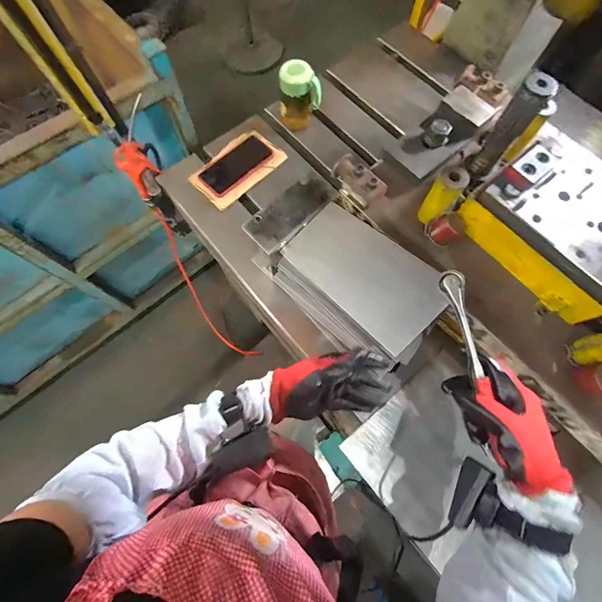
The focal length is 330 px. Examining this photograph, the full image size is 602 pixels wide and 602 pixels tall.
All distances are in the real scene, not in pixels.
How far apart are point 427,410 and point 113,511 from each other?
47.2cm

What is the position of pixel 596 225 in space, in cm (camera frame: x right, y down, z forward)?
(39.9, -10.2, 44.0)

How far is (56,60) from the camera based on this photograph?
529mm

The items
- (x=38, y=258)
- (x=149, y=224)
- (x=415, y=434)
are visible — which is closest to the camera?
(x=415, y=434)

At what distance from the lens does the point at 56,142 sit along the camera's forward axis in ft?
2.537

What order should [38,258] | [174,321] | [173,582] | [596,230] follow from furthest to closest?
[174,321] > [38,258] > [596,230] > [173,582]

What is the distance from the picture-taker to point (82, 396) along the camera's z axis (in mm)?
1662

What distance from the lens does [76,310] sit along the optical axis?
1275mm

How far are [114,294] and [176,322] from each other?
0.344m

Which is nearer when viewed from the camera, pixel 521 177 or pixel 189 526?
pixel 189 526

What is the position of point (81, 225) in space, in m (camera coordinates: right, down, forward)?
(-0.696, -0.238, 1.032)

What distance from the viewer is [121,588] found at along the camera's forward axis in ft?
0.651

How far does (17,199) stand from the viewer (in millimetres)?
830

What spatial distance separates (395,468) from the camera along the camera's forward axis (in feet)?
1.781

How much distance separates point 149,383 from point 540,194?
5.841 ft

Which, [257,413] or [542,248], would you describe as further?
[542,248]

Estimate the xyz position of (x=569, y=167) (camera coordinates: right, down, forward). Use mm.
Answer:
(387, -193, 470)

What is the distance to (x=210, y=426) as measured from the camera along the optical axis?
1.219ft

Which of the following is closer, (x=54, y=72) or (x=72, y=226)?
(x=54, y=72)

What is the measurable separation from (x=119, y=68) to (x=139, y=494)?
4.068ft

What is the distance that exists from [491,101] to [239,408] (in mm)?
672

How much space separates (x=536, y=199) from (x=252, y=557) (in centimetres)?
53.6

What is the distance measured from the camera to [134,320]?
169.9cm
